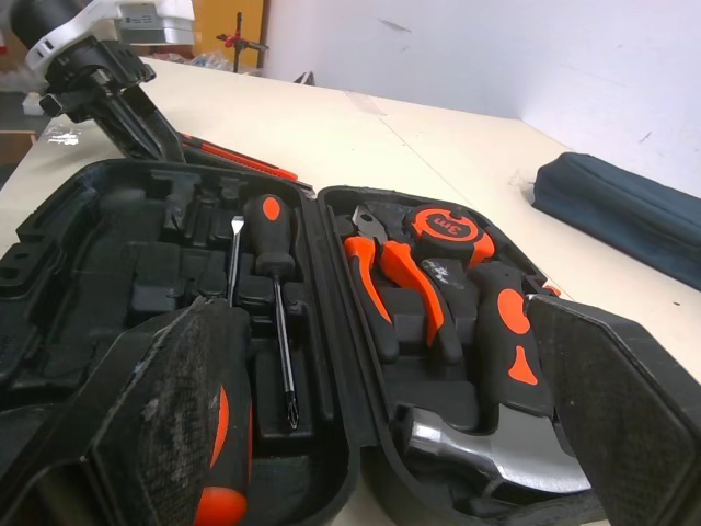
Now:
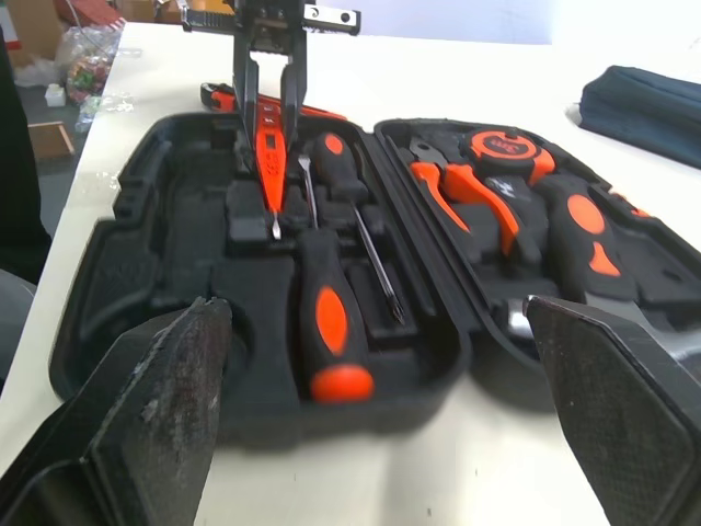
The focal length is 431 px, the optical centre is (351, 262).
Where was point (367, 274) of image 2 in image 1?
[274, 361]
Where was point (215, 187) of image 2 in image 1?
[137, 243]
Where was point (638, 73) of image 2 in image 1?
[589, 163]
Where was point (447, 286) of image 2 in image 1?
[352, 387]
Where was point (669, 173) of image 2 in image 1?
[611, 263]
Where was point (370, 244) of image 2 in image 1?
[283, 329]
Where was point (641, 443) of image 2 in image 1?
on the gripper
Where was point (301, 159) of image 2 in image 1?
[235, 221]
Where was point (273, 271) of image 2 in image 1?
hidden
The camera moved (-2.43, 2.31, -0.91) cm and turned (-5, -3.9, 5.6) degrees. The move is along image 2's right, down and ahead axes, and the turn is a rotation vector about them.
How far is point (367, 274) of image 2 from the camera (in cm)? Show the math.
In image 1: (274, 361)
Lens distortion: small
Without the rotation = (274, 361) rotated by (5, 3.9, -5.6) degrees = (313, 327)
Disparity in x = 313 − 367 = -54 px
Pixels from centre = 313 − 351 = -38 px
Depth = (focal length × move right − pixels from centre × move ahead) ÷ disparity = (431 × (-2.43) − (-38) × (-0.91)) ÷ (-54) = (-1047.33 − 34.58) ÷ (-54) = -1081.91 ÷ (-54) = 20.0 cm
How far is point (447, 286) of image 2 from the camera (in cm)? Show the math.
In image 1: (352, 387)
Lens distortion: small
Without the rotation = (352, 387) rotated by (5, 3.9, -5.6) degrees = (391, 345)
Disparity in y = 345 − 286 = 59 px
Pixels from centre = 345 − 262 = 83 px
Depth = (focal length × move down − pixels from centre × move ahead) ÷ disparity = (431 × 2.31 − 83 × (-0.91)) ÷ 59 = (995.61 − (-75.53)) ÷ 59 = 1071.14 ÷ 59 = 18.2 cm
